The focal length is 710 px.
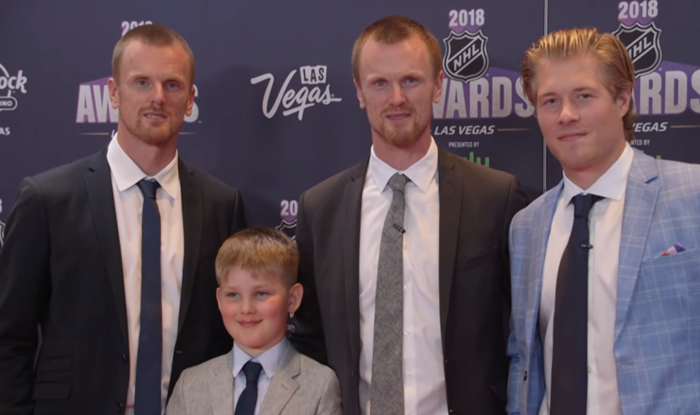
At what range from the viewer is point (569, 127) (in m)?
2.27

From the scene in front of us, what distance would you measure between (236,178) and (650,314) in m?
1.96

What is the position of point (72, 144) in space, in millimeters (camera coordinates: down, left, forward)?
(-303, 1333, 3420)

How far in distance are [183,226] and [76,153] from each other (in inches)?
38.2

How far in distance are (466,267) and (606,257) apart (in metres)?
0.52

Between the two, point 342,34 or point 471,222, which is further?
point 342,34

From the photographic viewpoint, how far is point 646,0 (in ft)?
10.1

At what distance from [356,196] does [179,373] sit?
37.5 inches

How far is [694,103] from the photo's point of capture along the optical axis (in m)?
3.07

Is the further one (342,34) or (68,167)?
(342,34)

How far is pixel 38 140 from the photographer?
11.2 ft

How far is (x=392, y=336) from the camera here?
2506 millimetres

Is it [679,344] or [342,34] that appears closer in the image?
[679,344]

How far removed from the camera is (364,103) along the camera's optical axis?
2.75 m

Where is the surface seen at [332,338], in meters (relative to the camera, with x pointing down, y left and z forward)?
(0.49, 0.07, 2.65)

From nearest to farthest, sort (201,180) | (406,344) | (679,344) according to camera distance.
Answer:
(679,344) → (406,344) → (201,180)

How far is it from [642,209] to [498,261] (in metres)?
0.62

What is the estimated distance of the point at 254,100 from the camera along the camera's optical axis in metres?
3.37

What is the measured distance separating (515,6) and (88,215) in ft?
6.62

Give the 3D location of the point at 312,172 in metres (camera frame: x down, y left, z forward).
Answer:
(-0.16, 0.18, 3.34)

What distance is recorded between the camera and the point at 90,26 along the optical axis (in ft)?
11.2

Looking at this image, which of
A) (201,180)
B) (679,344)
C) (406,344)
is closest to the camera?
(679,344)

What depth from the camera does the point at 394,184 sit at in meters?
2.66
